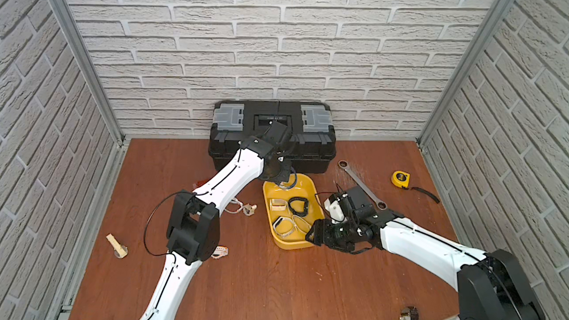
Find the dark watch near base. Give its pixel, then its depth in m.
(409, 318), 0.777 m
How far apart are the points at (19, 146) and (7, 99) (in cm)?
10.6
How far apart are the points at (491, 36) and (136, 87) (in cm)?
110.6
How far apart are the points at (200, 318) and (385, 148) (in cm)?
88.4
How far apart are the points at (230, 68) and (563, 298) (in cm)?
103.5
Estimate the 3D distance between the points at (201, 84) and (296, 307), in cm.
76.0
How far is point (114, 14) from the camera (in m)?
0.905
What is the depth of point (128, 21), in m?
0.920
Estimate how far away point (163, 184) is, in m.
1.100
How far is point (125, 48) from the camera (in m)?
0.989
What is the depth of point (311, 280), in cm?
89.2
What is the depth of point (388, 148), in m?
1.218
